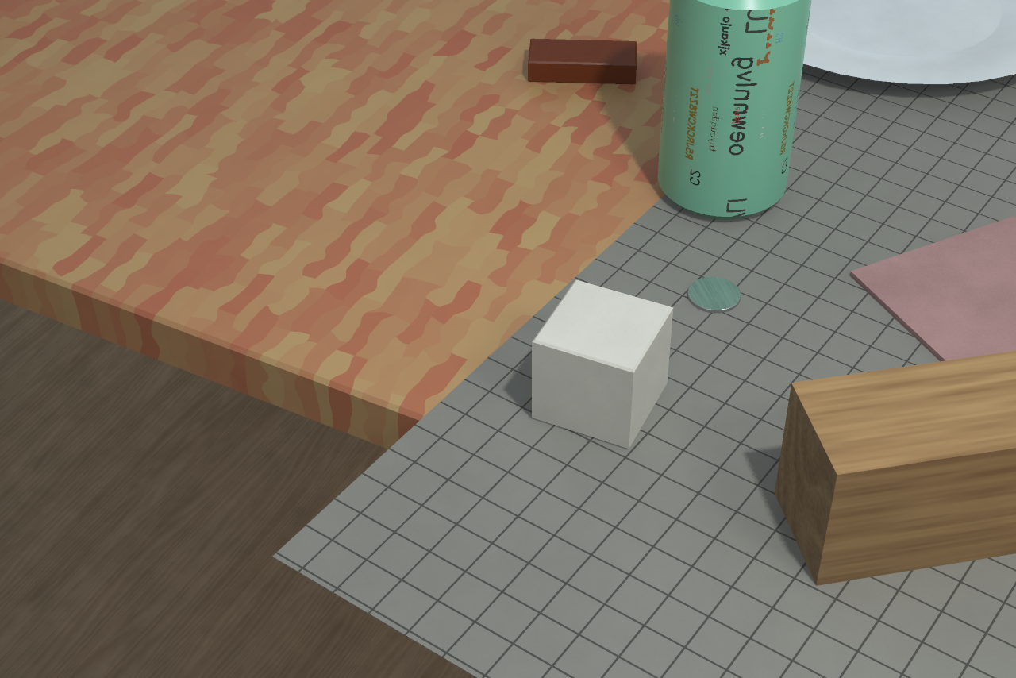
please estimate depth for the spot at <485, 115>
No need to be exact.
The estimated depth of the spot at <485, 115> from the camera is 84 cm.
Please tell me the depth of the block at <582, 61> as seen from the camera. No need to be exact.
In camera coordinates, the block at <582, 61> has a depth of 85 cm.
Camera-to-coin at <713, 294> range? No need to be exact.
From the lens, the coin at <713, 294> is about 71 cm away.
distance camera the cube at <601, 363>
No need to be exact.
The camera is separated from the cube at <601, 363> by 62 cm.
